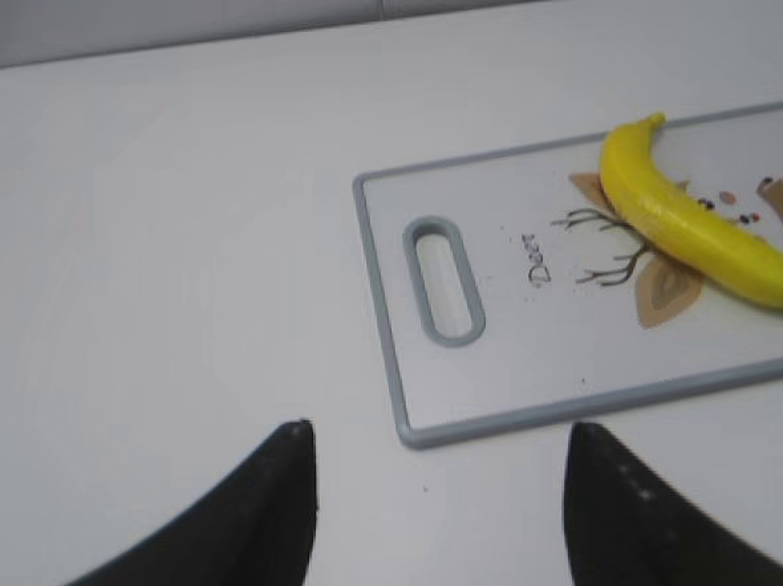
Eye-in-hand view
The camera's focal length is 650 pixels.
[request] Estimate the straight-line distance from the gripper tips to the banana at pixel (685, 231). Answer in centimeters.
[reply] 33.2
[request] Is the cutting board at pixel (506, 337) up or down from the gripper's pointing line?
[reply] down
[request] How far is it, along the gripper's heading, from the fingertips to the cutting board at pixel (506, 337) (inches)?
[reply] 10.7
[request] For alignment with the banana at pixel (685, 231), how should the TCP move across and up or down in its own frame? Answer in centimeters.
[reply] right: 15.4; down: 3.0
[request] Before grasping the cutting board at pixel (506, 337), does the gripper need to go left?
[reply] No.
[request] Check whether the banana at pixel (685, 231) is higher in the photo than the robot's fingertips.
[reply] Yes.
